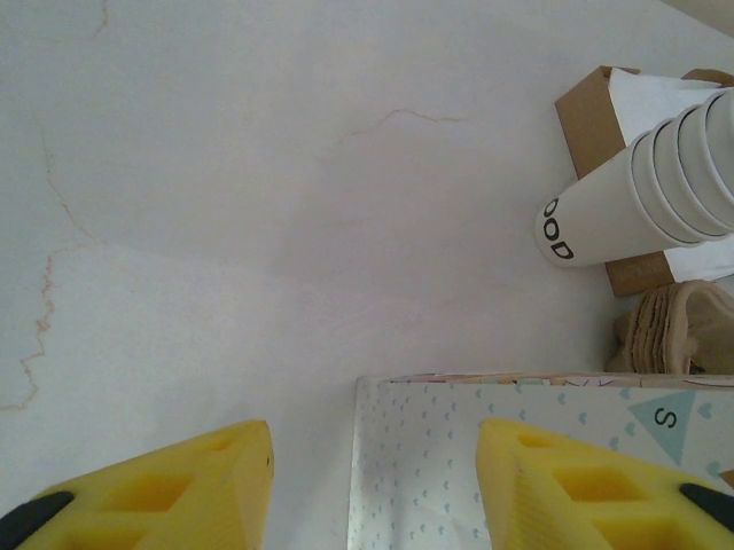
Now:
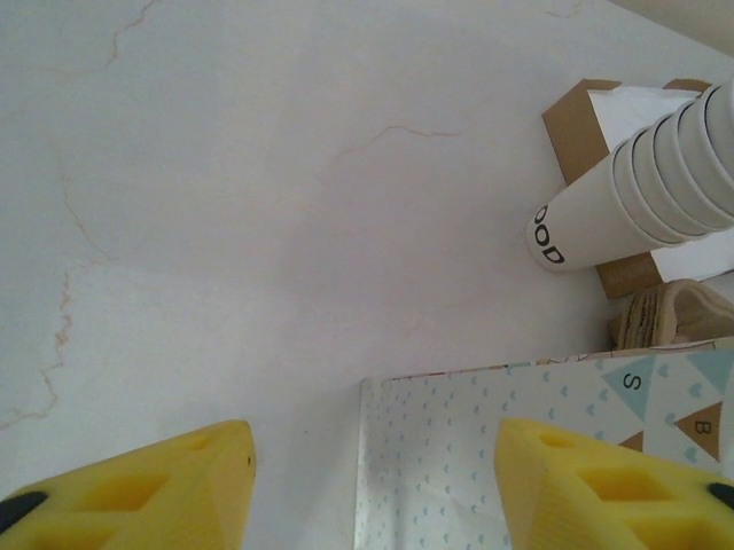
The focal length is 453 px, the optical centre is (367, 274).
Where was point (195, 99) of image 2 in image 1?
[191, 73]
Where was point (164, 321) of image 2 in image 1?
[153, 310]
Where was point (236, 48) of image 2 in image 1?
[236, 21]
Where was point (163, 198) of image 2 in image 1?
[154, 179]
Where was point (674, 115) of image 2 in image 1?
[702, 106]
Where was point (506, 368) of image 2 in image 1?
[515, 384]
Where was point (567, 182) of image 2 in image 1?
[578, 175]
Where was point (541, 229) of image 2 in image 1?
[551, 223]
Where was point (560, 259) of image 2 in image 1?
[569, 255]
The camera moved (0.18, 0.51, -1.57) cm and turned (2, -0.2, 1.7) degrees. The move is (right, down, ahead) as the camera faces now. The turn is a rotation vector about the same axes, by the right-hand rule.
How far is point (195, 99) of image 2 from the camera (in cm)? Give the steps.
Same point in image 1: (191, 73)
Lens distortion: small
Without the rotation = (191, 73) rotated by (-2, 0.2, -1.7) degrees = (190, 97)
Parallax in x = 190 - 195 = -5 px, too small to triangulate
Depth by eye ≈ 34.1 cm
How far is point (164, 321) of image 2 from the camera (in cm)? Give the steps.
Same point in image 1: (153, 310)
Lens distortion: small
Without the rotation = (153, 310) rotated by (-2, 0.2, -1.7) degrees = (156, 332)
Parallax in y = 332 - 321 = 11 px
Pixels from centre = 332 - 274 = 58 px
Depth = (focal length · move down - pixels from centre · move ahead) / parallax = (453 · 0.51 - 58 · (-1.57)) / 11 = (231.03 - (-91.06)) / 11 = 322.09 / 11 = 29.3 cm
